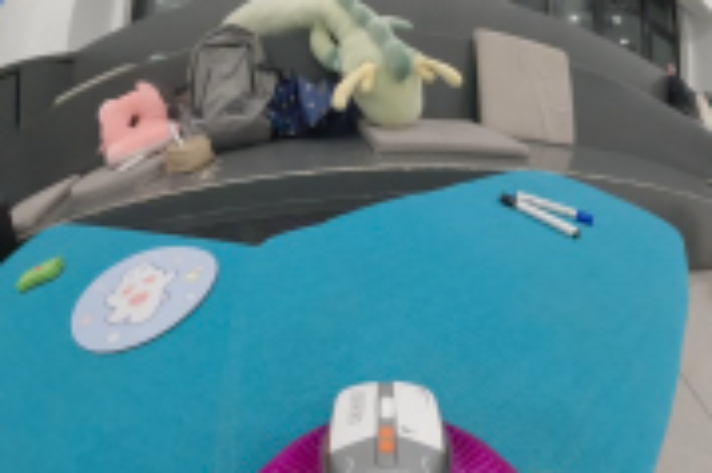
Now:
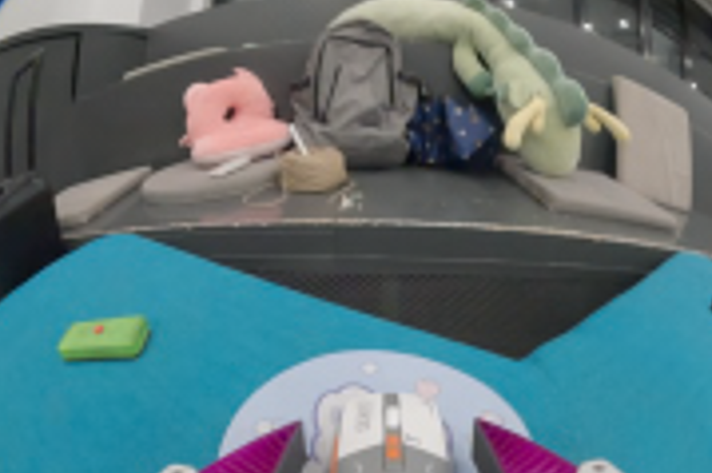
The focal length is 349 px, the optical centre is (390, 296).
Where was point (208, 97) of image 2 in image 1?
[116, 110]
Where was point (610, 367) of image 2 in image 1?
[320, 240]
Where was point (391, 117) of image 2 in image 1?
[253, 102]
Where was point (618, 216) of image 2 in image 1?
[449, 150]
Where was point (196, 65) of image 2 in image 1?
[111, 83]
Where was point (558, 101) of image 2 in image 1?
[386, 61]
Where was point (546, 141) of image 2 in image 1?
[380, 97]
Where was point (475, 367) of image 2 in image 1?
[217, 249]
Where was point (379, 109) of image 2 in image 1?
[242, 97]
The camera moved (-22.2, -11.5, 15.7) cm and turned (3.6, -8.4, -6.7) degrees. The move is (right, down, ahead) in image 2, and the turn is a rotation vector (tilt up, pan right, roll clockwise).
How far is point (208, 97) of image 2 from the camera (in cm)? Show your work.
In image 1: (116, 110)
Lens distortion: too large to triangulate
Depth ~ 76.3 cm
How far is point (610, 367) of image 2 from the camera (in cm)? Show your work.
In image 1: (320, 240)
Lens distortion: too large to triangulate
Depth ~ 27.3 cm
